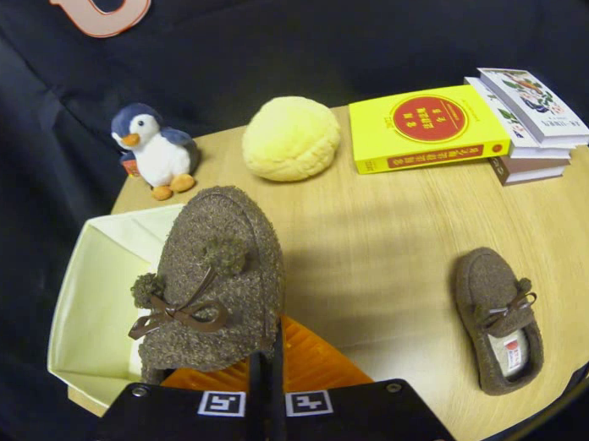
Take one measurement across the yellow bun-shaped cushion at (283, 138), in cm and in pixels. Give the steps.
Actual span ≈ 15.6 cm
Endpoints: (243, 138), (340, 138)
Span in pixels = 340 - 243 = 97 px
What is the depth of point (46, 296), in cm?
62.9
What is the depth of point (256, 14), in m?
0.445
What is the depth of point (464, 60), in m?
0.418
